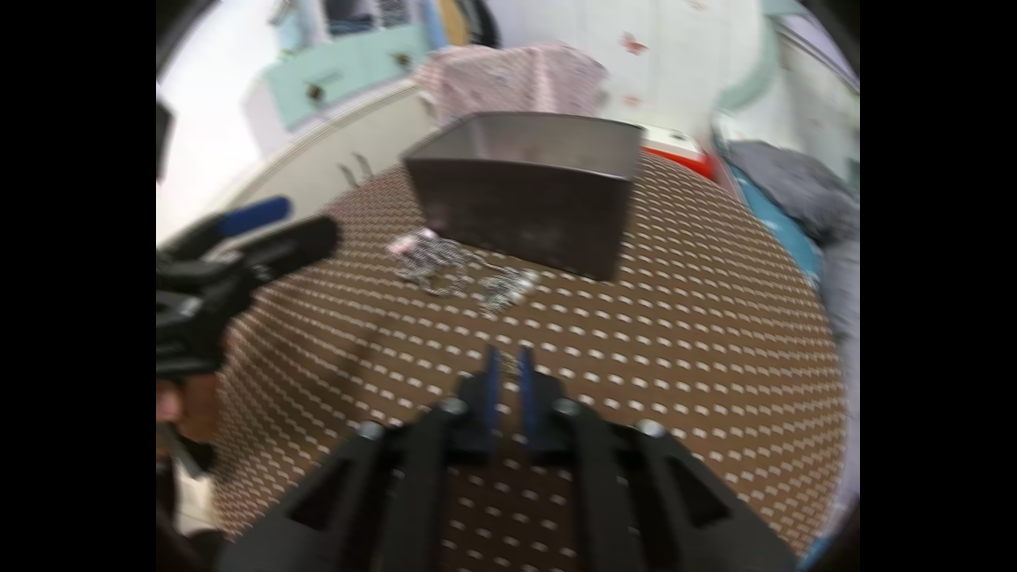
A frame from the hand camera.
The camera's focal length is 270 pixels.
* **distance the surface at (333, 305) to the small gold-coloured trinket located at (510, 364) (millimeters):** 136
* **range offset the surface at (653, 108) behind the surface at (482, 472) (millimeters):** 999
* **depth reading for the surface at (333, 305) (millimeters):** 168
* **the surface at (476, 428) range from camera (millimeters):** 71
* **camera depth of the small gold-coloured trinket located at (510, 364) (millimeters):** 128
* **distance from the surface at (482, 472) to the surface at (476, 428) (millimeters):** 45
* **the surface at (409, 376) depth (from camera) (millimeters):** 129
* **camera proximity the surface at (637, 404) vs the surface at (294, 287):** surface at (637, 404)
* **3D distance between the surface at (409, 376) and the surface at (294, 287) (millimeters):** 159
